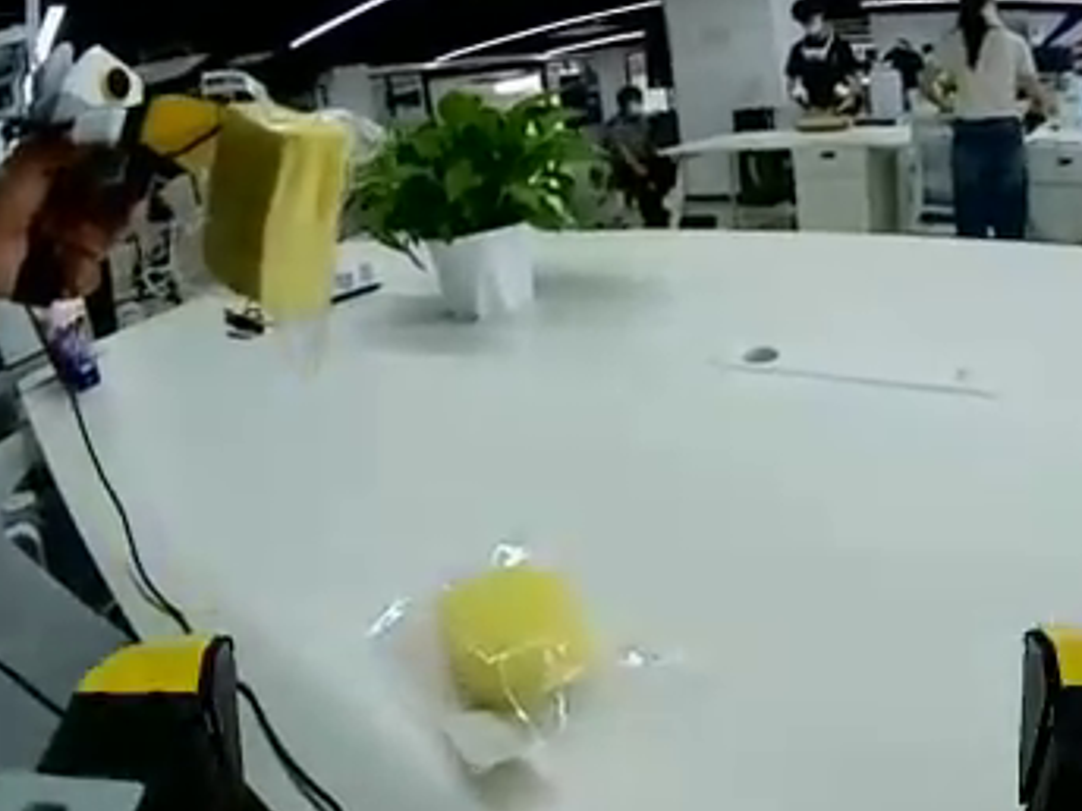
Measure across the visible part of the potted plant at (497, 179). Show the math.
Physical size ~ 27.3 cm
Opposite edges: (428, 252), (558, 116)
Apparent size = sqrt((558 - 428)**2 + (252 - 116)**2) = 188 px
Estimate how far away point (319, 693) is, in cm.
30.9
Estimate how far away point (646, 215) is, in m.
4.605
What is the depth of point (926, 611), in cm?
32.6
